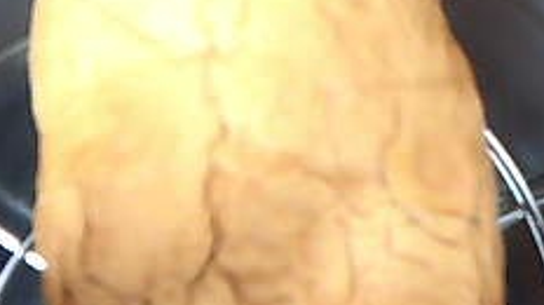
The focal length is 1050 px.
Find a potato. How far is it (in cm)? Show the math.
Pixel: (266, 235)
Edge pixels: (44, 265), (503, 251)
Size in the image = √((503 − 44)² + (265 − 251)²) = 459 px
Physical size ≈ 4.6 cm
Distance = focal length × physical size / size in the image = 1050 × 4.6 / 459 = 10.5 cm
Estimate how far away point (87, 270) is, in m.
0.101
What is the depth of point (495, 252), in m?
0.107
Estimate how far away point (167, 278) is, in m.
0.098
